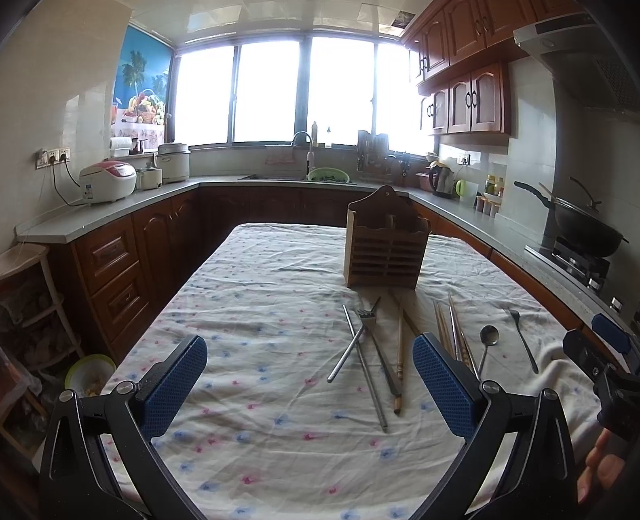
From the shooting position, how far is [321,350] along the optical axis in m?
0.301

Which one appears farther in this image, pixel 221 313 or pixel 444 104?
pixel 444 104

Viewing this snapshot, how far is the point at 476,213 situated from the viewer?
1136mm

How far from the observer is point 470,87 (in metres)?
1.015

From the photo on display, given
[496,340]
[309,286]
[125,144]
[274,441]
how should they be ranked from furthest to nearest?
[125,144] → [309,286] → [496,340] → [274,441]

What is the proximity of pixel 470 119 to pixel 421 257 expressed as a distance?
1274 millimetres

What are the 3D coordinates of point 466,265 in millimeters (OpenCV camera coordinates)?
(398, 14, 596)

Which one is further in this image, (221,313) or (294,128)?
(294,128)

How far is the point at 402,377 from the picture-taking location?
263mm

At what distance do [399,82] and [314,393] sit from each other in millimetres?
2562

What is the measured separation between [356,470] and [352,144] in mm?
2301

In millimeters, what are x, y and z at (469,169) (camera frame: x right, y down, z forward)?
(1160, -696, 1579)

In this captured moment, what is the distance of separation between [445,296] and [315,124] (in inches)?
73.95

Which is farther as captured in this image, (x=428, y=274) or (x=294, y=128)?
(x=294, y=128)

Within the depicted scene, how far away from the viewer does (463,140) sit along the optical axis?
1.523 metres

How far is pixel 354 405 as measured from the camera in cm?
22.5

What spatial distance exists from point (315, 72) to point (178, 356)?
2499mm

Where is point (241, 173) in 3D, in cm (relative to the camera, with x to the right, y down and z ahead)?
(-67.2, -75.7, 200.7)

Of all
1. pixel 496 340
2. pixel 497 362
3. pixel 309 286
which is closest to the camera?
pixel 497 362

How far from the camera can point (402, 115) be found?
1979 mm

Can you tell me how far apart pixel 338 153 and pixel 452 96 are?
3.438ft

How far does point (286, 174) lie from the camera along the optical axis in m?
2.000

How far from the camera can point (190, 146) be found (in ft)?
6.647
